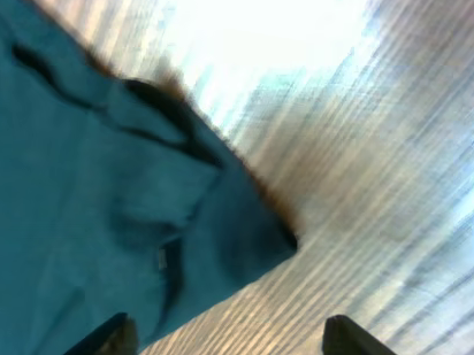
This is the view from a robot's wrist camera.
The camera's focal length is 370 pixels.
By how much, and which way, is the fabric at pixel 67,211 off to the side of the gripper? 7.1cm to the left
